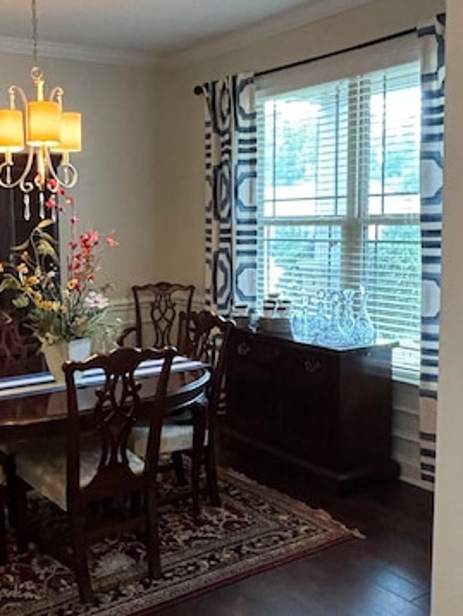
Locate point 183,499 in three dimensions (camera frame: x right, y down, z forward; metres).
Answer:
(-0.28, 1.00, 3.50)

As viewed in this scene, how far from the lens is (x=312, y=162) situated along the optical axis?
4.37 metres

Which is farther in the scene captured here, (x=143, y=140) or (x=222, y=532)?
(x=143, y=140)

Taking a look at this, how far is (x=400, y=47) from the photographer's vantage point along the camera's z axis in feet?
12.2

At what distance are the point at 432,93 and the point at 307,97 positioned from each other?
1.03m

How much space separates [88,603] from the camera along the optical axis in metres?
2.54

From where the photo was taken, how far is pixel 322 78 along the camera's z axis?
4114 millimetres

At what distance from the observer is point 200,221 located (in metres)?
5.06

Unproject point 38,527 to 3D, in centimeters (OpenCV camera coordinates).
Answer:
(-93, 104, 306)

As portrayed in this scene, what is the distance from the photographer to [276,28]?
4353mm

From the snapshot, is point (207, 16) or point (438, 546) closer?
point (438, 546)

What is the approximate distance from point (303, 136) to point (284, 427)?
1.85 m

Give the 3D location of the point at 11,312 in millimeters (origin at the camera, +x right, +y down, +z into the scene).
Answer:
(-1483, 28, 4247)

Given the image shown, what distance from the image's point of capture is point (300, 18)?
4181mm

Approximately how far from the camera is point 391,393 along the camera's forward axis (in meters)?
4.00

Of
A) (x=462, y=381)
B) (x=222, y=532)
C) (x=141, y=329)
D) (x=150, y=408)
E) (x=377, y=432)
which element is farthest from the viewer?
(x=141, y=329)

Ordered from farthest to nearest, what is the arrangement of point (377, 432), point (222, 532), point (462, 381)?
point (377, 432)
point (222, 532)
point (462, 381)

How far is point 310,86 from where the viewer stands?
4.22 metres

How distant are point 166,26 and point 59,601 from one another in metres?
3.53

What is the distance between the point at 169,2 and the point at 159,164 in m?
1.65

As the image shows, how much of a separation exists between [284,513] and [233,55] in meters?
3.08

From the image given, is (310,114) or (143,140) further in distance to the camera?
(143,140)

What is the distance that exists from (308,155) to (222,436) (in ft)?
6.25
